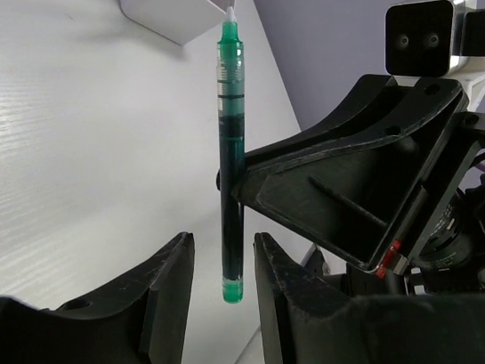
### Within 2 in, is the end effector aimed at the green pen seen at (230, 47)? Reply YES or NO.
NO

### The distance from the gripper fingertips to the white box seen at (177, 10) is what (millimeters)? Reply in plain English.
Straight-line range from the fingertips to the white box seen at (177, 10): 281 mm.

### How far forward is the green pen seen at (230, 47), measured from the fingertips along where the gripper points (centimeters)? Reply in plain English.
In the gripper's forward direction, the gap from the tips to the green pen seen at (230, 47) measures 3.4 cm.

